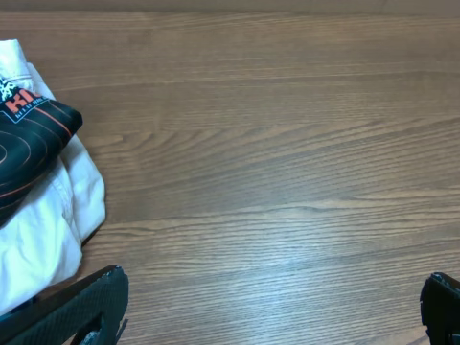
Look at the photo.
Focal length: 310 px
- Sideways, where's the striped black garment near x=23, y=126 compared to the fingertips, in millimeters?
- Left by 228 millimeters.
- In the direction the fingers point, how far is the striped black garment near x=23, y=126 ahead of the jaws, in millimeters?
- Roughly 197 millimeters.
